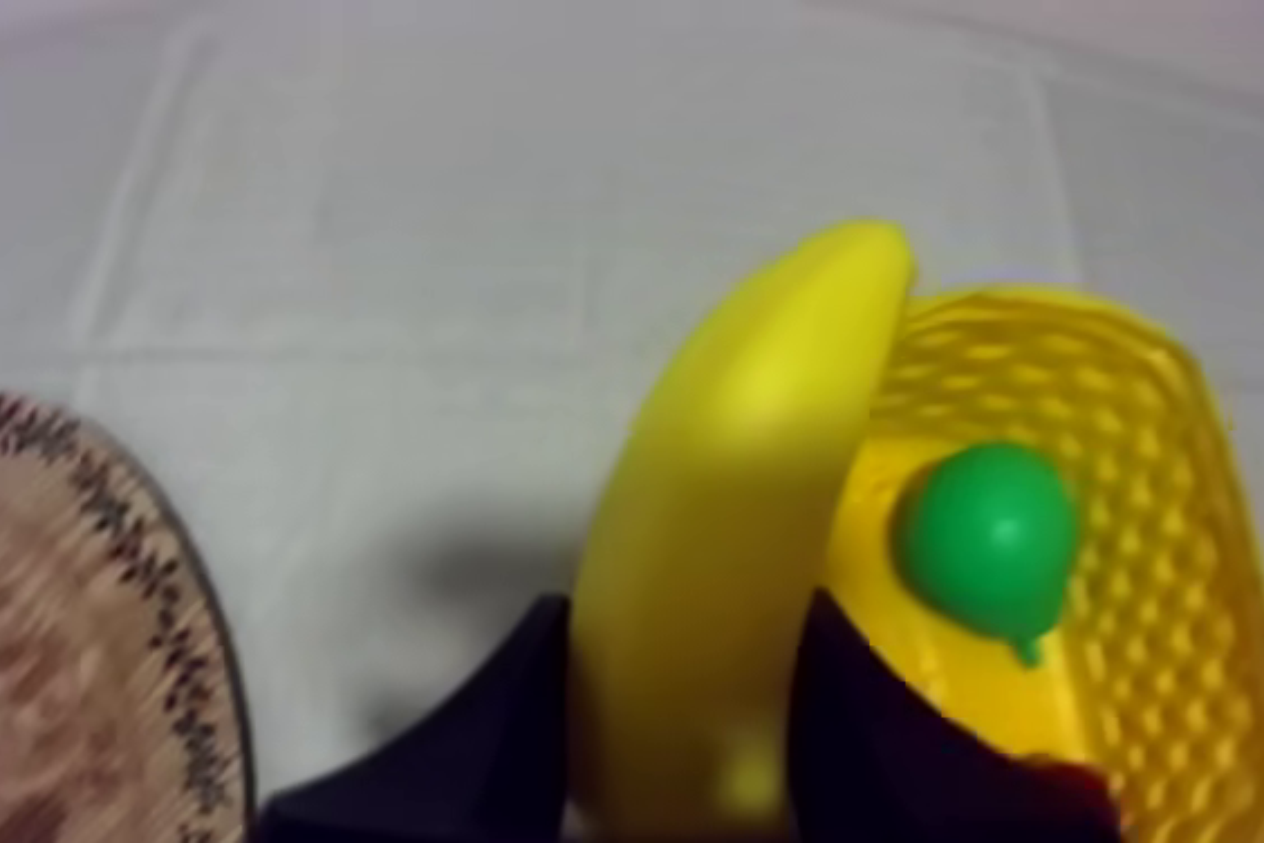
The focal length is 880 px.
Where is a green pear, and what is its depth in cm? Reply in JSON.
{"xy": [987, 534], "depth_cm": 28.8}
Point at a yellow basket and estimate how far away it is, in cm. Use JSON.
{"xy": [1170, 584], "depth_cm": 28.3}
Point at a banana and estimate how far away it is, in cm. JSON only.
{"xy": [745, 449], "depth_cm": 10.5}
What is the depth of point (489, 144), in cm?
37.0
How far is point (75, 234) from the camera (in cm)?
32.7
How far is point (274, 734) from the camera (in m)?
0.278
